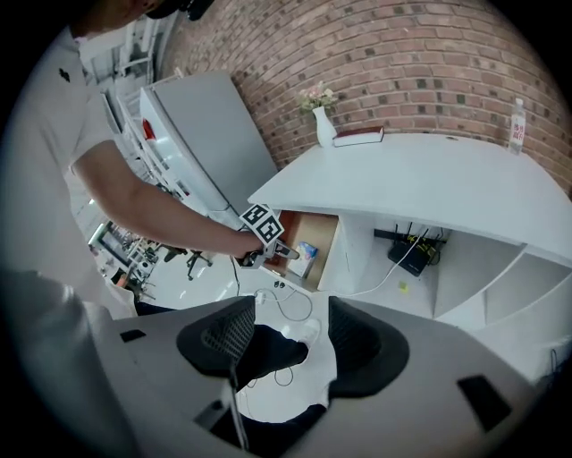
- Along the viewing direction, how far away is the book? Answer "n/a" if you can't see it.
- about 51.1 cm
- Depth estimate for pixel (x=167, y=239), please.
- about 21.3 cm
- How far from the camera would you say the vase is? Answer "n/a" if you can't see it.
- about 61.1 cm
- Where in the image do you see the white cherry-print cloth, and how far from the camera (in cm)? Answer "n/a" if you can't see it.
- n/a
- How far is the packet from me, looking through this camera? Answer "n/a" if you can't see it.
- about 56.5 cm
